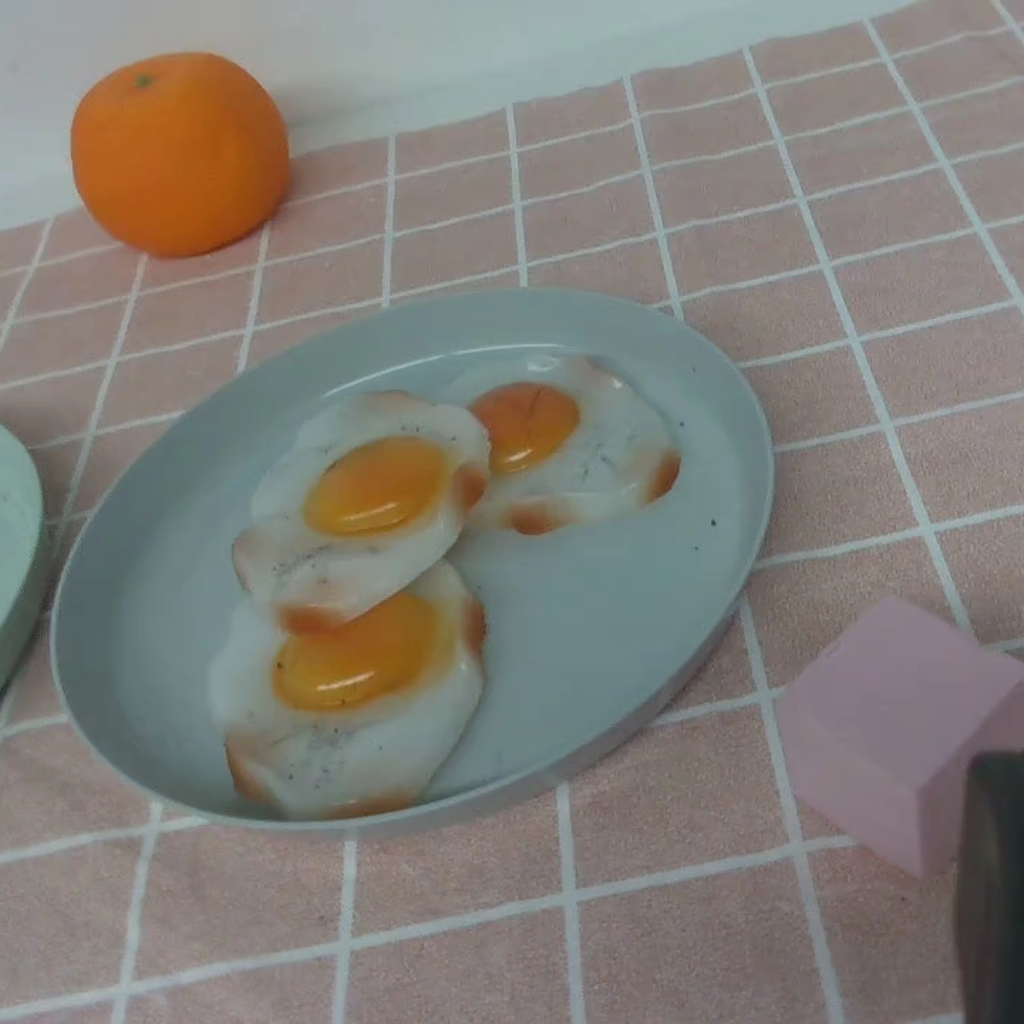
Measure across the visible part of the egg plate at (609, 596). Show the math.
Actual size ~ 18.0 cm
Opposite edges: (76, 726), (762, 409)
Apparent size = sqrt((762 - 76)**2 + (726 - 409)**2) = 756 px
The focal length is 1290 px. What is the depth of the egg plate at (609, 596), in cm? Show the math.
Depth = focal length * actual size / apparent size = 1290 * 18.0 / 756 = 30.7 cm
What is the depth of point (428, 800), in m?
0.278
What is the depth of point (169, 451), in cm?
36.4
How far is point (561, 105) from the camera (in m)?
0.500
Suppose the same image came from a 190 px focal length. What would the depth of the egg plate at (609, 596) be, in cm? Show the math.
Depth = focal length * actual size / apparent size = 190 * 18.0 / 756 = 4.5 cm
